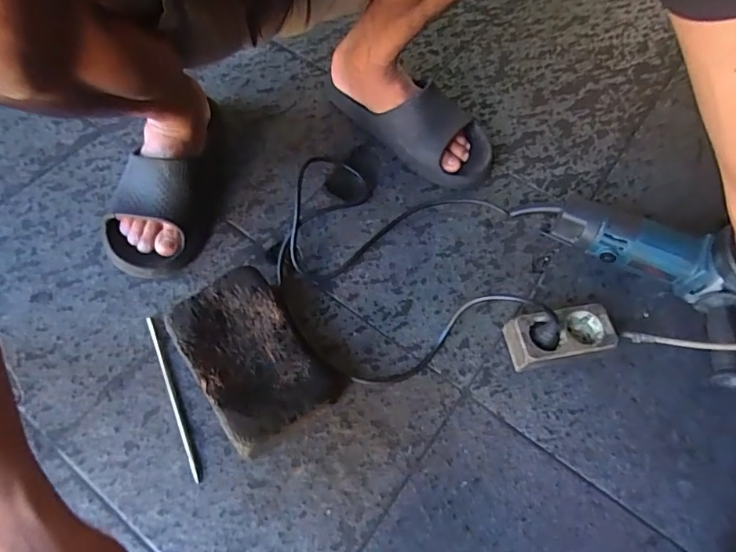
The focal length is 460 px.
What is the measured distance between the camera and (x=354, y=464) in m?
0.463

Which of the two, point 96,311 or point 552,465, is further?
point 96,311

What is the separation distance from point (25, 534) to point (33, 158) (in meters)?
0.557

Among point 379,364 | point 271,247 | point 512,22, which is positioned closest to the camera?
point 379,364

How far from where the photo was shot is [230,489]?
44.6cm

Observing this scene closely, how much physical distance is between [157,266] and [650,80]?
2.555 ft

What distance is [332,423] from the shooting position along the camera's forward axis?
48.0cm

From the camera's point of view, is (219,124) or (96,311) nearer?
(96,311)

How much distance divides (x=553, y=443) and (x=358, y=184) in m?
0.391

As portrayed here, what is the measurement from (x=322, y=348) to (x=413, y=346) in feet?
0.338

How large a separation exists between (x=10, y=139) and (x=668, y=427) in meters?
0.885

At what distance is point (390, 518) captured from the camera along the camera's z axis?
44.3 centimetres

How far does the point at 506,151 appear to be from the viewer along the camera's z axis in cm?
66.0

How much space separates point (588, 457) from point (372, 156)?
0.454 m

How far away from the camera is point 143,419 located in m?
0.474

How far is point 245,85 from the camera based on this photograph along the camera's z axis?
707 mm

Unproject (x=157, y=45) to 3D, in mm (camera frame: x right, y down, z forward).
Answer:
(-155, -170, 341)

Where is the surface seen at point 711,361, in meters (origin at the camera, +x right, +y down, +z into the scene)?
(0.367, 0.092, 0.495)

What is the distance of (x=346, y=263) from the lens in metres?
0.569

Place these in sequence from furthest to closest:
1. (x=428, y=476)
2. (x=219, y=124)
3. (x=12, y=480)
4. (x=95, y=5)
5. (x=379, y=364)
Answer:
(x=219, y=124) > (x=379, y=364) > (x=428, y=476) > (x=95, y=5) > (x=12, y=480)

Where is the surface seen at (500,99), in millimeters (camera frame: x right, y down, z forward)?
(203, -270, 708)

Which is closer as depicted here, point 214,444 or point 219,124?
point 214,444

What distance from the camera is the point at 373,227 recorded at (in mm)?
593
